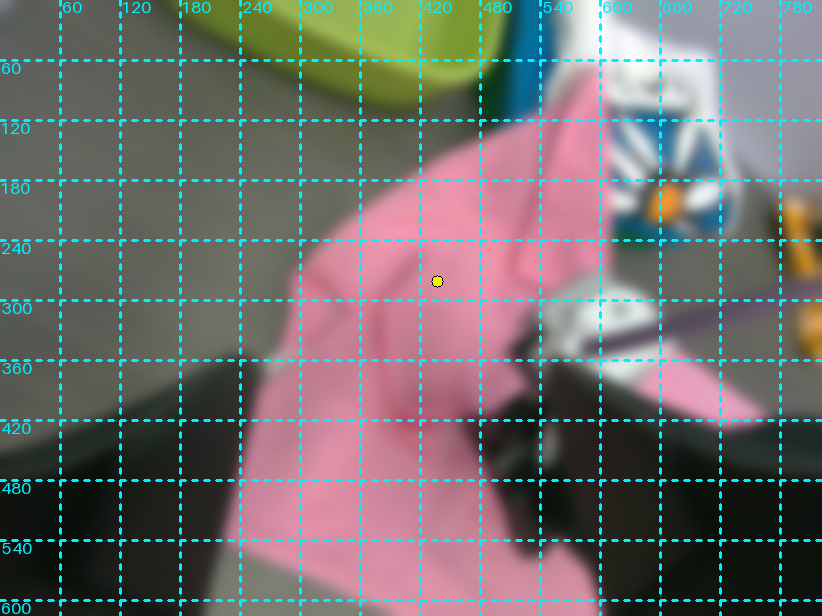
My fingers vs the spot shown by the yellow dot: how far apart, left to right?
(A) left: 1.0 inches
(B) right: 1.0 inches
B

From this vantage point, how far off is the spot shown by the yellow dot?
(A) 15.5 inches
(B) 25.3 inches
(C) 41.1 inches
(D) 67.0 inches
A

